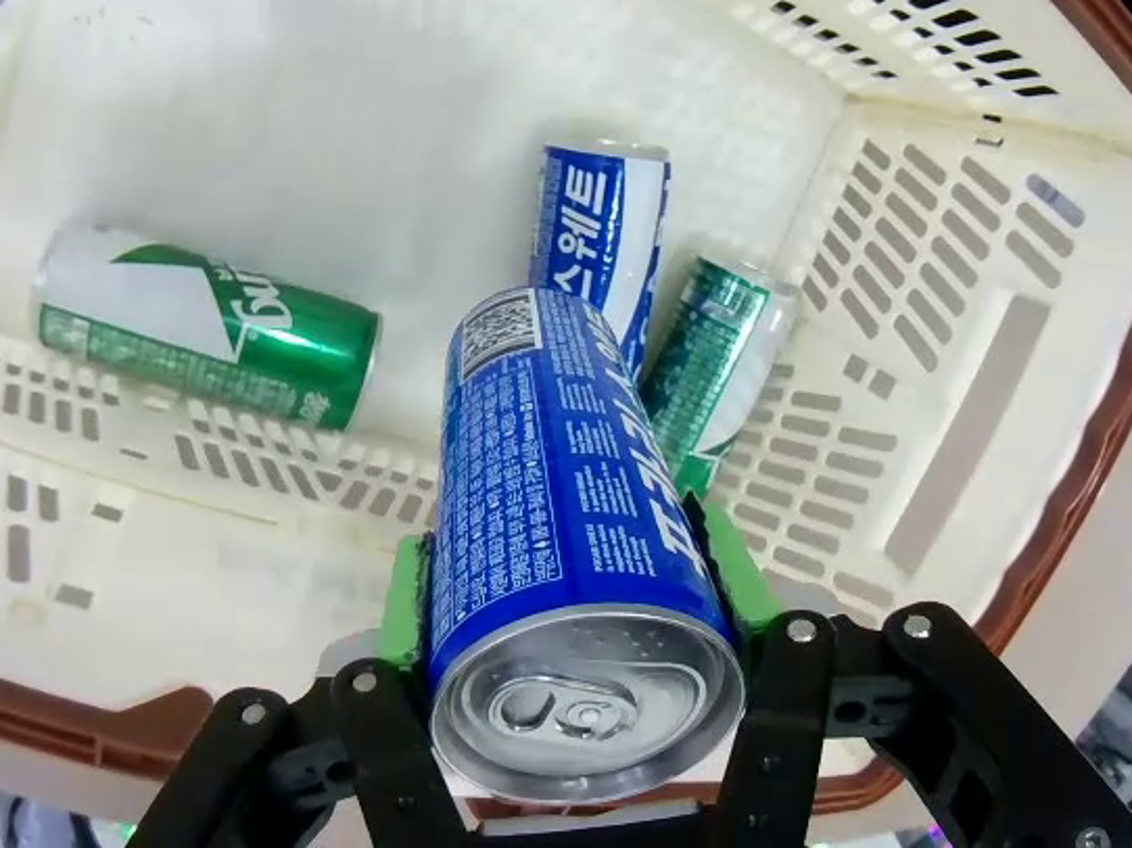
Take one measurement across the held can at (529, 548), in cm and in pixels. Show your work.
True size ≈ 4.6 cm
Opposite edges: (431, 559), (690, 530)
Size in pixels = √((690 - 431)² + (559 - 530)²) = 261 px
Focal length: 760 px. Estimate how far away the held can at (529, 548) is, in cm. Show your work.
Depth = focal length × true size / size in pixels = 760 × 4.6 / 261 = 13.4 cm
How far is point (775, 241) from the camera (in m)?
0.36
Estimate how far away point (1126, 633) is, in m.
0.66
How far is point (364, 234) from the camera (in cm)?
30.9
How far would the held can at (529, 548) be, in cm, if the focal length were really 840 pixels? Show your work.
Depth = focal length × true size / size in pixels = 840 × 4.6 / 261 = 14.8 cm
